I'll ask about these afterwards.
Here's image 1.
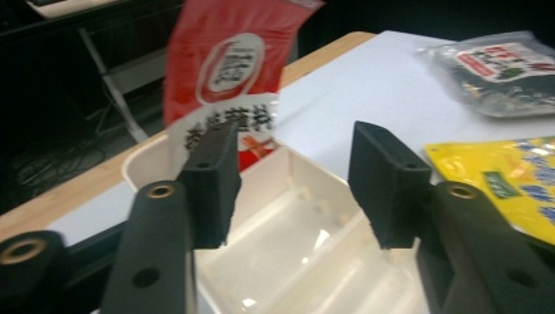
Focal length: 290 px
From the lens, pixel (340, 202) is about 25.8 centimeters away.
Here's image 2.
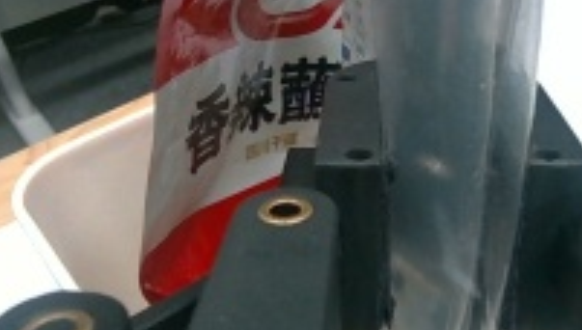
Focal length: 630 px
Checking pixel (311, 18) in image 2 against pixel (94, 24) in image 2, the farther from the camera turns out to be pixel (94, 24) in image 2.
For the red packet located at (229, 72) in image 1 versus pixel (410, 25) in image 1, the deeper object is pixel (410, 25) in image 1.
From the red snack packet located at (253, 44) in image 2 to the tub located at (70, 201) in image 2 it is 8.7 centimeters.
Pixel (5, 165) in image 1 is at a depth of 154.3 centimeters.
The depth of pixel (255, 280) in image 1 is 24.1 centimeters.
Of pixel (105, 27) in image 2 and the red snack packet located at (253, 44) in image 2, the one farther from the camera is pixel (105, 27) in image 2.
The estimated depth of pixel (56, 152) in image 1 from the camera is 162.0 centimeters.
